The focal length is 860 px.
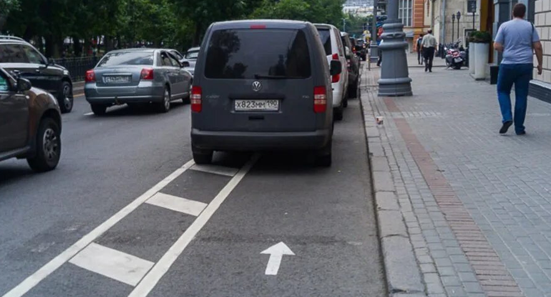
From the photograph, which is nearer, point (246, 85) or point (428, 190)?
point (428, 190)

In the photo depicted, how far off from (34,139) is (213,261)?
4794mm

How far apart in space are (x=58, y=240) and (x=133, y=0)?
132 feet

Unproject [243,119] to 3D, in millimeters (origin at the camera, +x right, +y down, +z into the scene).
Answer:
(-405, -365, 10700)

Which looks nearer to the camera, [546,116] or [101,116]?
[546,116]

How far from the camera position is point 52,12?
3397cm

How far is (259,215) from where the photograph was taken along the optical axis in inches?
334

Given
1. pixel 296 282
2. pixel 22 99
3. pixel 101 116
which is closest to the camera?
pixel 296 282

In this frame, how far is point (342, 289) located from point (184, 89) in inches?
658

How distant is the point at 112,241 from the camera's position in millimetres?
7306

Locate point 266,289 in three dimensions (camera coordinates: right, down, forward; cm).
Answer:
(-6, 99, 604)

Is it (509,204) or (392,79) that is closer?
(509,204)

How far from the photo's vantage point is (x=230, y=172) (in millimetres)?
11089

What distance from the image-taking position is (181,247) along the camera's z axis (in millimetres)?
7184

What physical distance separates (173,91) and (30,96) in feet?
34.5

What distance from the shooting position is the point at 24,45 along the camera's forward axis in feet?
66.1

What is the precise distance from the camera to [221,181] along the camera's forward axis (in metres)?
10.4

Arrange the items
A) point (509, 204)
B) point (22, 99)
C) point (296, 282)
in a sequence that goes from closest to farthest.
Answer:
point (296, 282)
point (509, 204)
point (22, 99)

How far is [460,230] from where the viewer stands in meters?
7.29

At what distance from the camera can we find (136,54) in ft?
66.4

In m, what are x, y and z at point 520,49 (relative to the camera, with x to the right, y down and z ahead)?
(3.65, -1.49, 13.17)

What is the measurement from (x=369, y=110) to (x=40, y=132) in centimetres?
925

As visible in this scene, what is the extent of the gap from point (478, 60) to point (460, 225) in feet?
79.0
